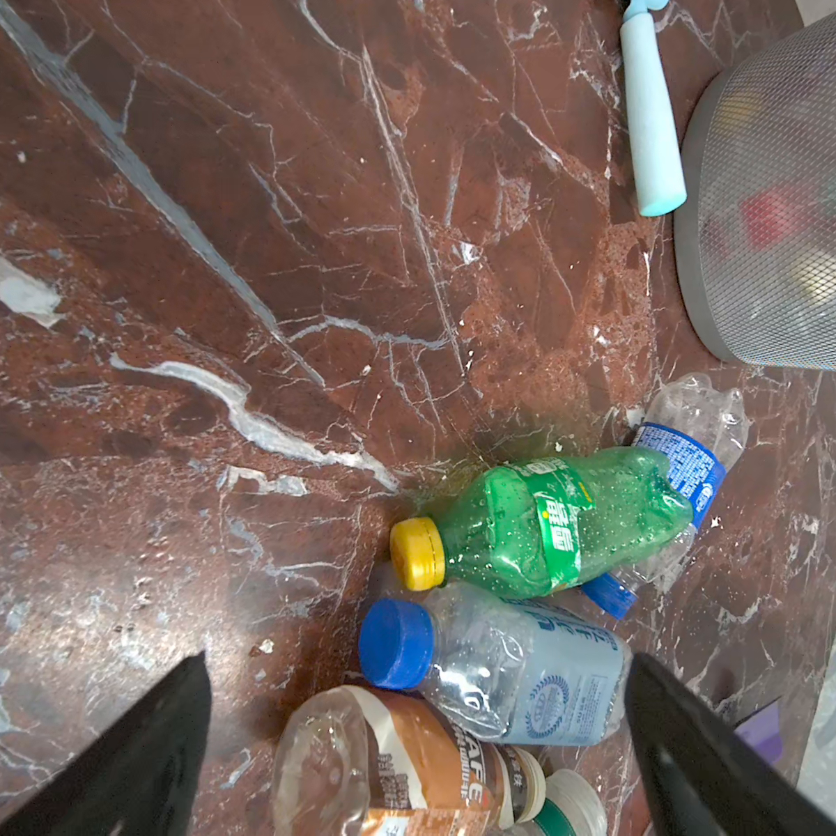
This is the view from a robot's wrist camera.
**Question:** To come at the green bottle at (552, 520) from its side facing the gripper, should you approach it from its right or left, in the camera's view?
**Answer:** left

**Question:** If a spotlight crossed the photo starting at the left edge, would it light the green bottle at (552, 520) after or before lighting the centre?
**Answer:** after

